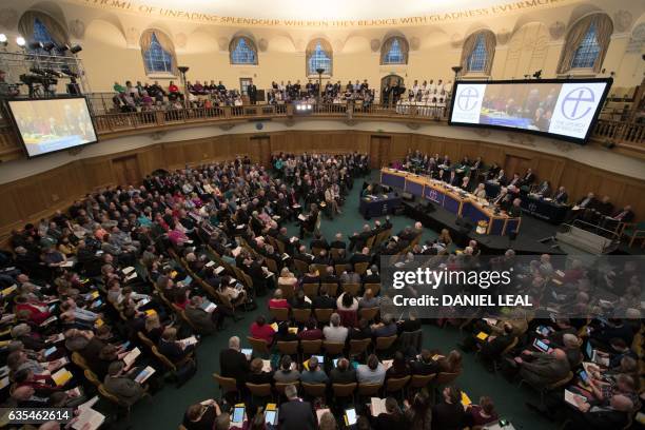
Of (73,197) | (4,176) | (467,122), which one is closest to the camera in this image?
(4,176)

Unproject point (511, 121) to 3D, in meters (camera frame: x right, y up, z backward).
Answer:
(8.45, 4.17, -13.66)

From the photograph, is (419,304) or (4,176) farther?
(4,176)

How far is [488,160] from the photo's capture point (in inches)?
634

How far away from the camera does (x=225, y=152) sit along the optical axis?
1884 cm

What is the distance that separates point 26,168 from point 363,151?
16.4 metres

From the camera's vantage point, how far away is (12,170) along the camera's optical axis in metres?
9.99

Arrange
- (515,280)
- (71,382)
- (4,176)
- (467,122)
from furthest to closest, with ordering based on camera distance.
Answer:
(467,122), (4,176), (515,280), (71,382)

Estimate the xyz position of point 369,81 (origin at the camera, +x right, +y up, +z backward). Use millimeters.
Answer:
(3322, 9442, -21656)

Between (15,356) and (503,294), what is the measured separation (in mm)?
9170

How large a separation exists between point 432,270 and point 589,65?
14470mm

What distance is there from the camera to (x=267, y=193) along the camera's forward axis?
42.1 feet

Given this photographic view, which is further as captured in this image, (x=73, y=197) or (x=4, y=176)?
(x=73, y=197)

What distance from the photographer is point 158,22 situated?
16531mm

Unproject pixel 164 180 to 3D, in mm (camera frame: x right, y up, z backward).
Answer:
(-7121, 1548, -13820)

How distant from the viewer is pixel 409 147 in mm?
19250

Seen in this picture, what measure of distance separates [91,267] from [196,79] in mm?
14538

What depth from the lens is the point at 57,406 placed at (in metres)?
4.21

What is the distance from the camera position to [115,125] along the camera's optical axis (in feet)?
43.3

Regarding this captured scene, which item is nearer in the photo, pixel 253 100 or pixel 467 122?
pixel 467 122

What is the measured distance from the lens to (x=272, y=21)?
63.4ft

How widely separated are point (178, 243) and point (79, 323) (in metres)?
3.42

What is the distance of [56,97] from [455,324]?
44.7 ft
